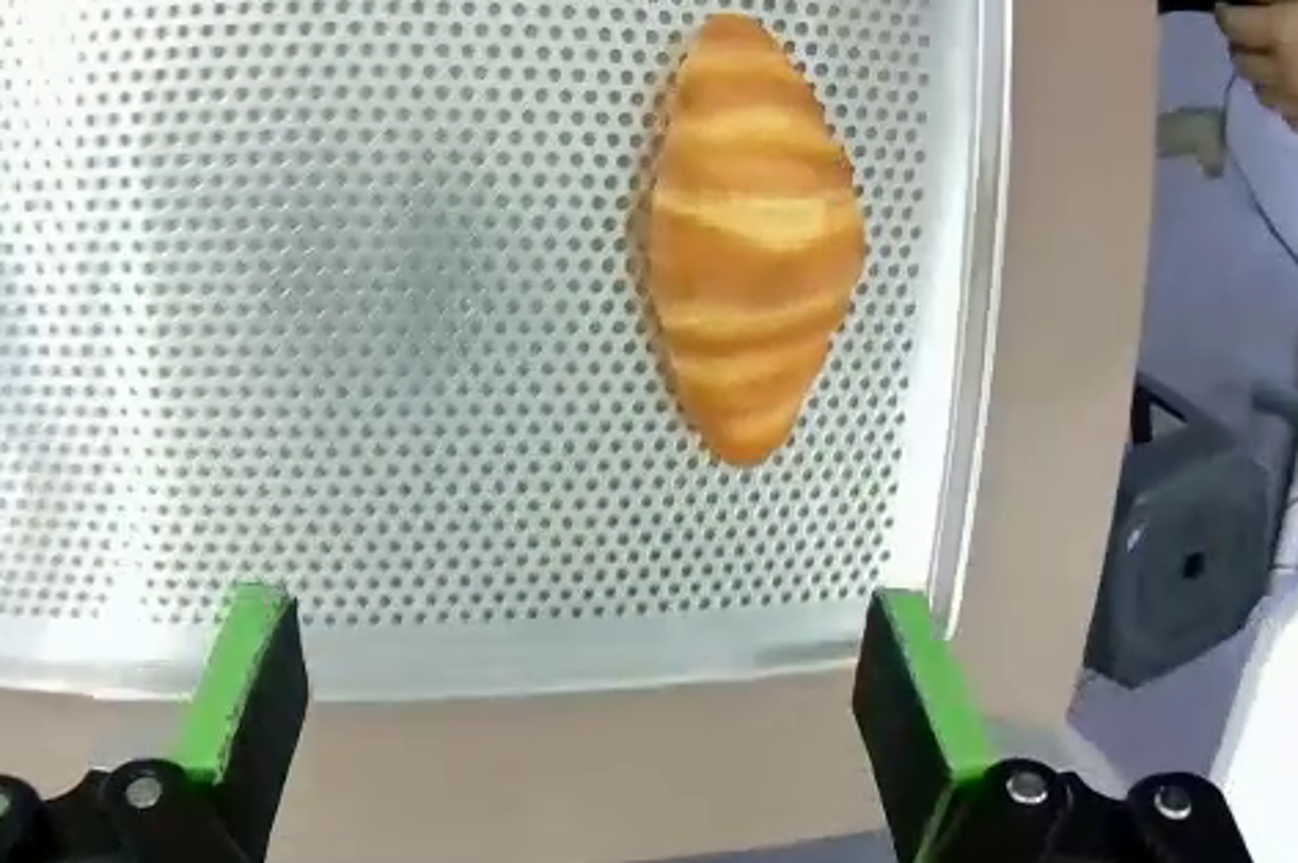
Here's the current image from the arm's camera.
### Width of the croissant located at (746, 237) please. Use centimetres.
about 7.2 cm

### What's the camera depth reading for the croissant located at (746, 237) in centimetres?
about 28.9 cm

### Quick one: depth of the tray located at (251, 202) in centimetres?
about 31.4 cm

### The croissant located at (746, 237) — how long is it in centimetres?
about 13.0 cm

